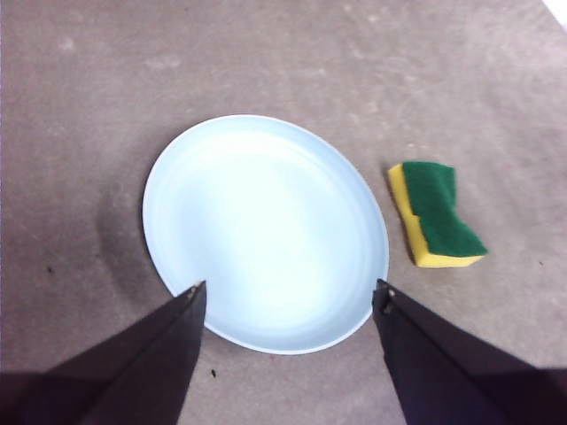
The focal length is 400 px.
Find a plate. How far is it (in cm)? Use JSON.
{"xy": [265, 232], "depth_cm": 33.7}
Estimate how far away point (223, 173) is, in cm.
34.5
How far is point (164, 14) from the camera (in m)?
0.407
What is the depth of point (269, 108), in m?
0.409
